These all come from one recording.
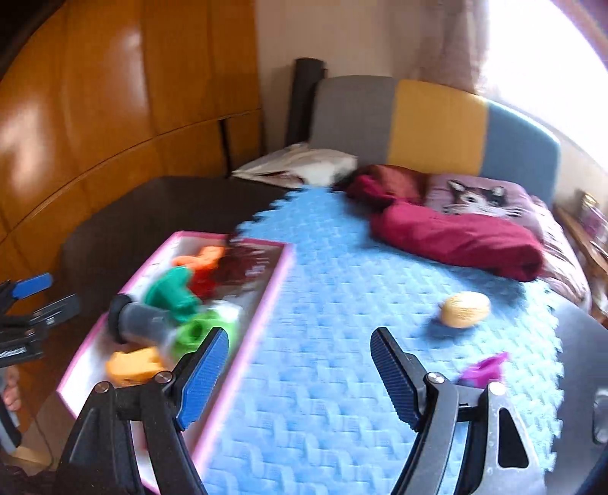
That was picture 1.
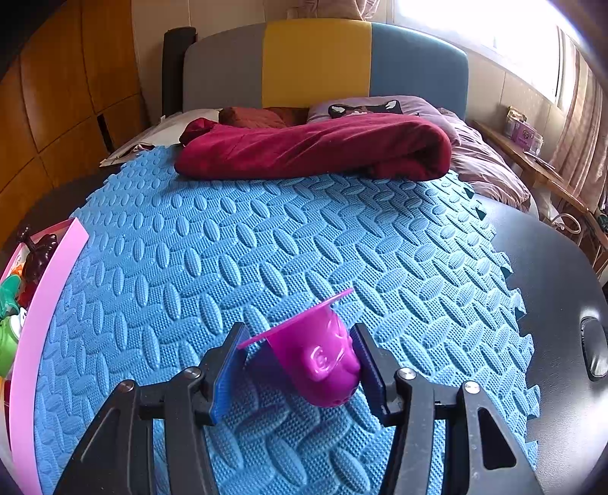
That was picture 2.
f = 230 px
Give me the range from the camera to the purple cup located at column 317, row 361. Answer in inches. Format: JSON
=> {"answer_in": 3.3}
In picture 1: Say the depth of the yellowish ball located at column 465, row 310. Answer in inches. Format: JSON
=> {"answer_in": 8.0}
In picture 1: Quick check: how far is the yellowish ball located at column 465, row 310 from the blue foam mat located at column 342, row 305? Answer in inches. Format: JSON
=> {"answer_in": 5.5}
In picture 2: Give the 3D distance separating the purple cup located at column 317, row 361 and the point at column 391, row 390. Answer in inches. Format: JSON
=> {"answer_in": 1.2}
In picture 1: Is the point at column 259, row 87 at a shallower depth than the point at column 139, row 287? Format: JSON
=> {"answer": false}
